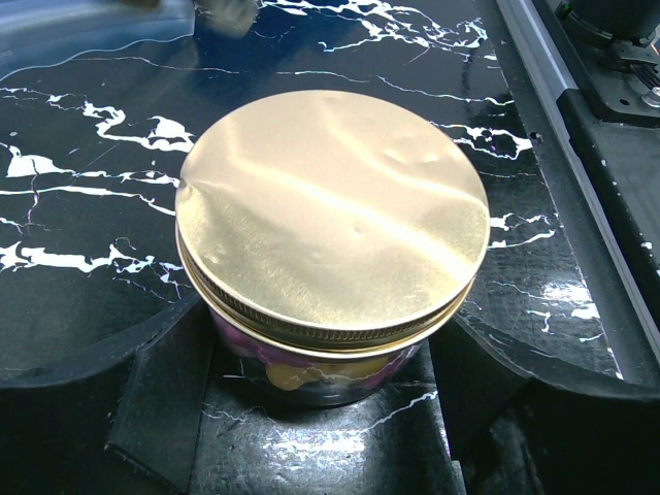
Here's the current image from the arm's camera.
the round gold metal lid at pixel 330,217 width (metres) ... 0.077
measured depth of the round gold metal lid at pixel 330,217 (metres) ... 0.097
